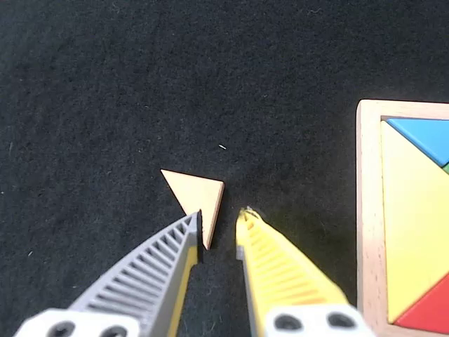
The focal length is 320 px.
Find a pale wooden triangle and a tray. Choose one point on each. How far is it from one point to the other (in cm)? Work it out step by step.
Pale wooden triangle: pixel (196, 195), depth ≈ 16.2 cm
Tray: pixel (367, 211), depth ≈ 15.1 cm
Gap in the image plane ≈ 8.2 cm
Depth gap = 16.2 − 15.1 = 1.1 cm
Total distance = √(gap in the image plane² + depth gap²) = √(8.2² + 1.1²) = 8.3 cm
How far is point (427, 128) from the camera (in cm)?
16.0
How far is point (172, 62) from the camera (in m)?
0.205
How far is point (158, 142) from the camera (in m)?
0.185
